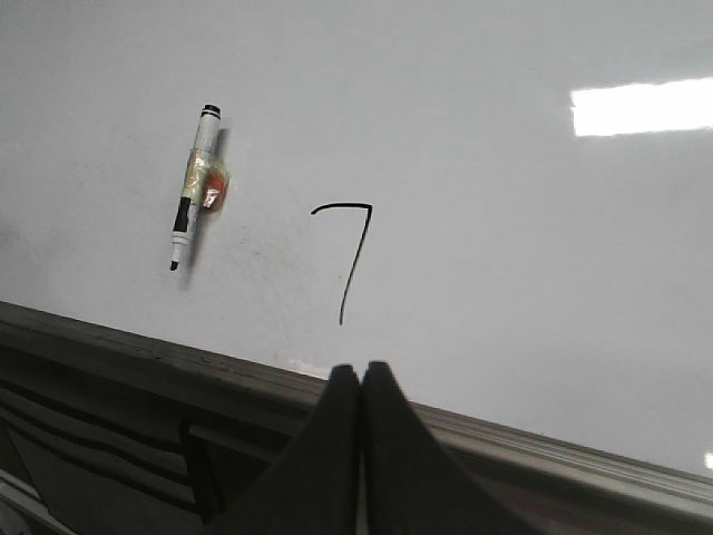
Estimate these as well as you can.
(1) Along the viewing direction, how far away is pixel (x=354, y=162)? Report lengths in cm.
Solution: 38.7
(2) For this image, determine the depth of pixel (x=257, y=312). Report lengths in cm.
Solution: 39.5
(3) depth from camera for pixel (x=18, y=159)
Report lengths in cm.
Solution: 59.1
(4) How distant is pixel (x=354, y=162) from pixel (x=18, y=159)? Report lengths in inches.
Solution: 16.5
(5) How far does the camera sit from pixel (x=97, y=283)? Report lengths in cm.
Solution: 48.9
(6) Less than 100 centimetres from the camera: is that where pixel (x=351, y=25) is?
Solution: Yep
